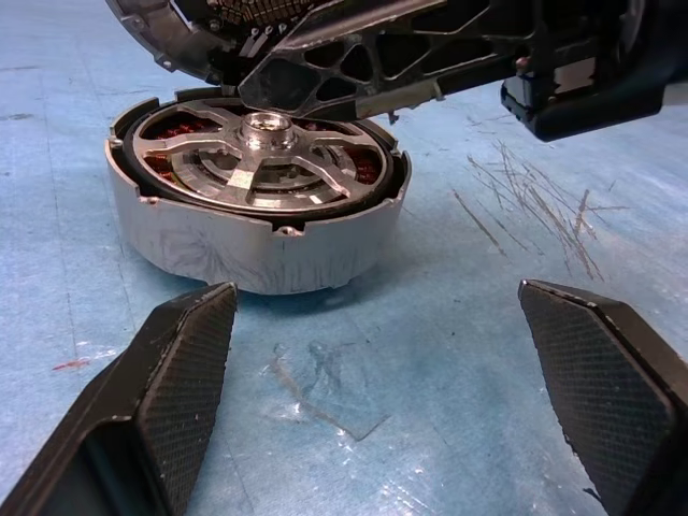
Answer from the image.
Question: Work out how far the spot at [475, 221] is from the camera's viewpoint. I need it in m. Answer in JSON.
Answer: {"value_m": 0.186}

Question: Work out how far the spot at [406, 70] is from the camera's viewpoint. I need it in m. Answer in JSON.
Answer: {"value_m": 0.097}

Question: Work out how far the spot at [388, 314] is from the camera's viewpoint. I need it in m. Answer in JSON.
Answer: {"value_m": 0.133}

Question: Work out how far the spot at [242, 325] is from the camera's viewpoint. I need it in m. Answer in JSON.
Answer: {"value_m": 0.121}

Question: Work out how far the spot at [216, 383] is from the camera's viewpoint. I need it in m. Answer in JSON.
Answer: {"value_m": 0.094}

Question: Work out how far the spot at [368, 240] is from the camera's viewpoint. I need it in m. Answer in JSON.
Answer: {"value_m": 0.124}

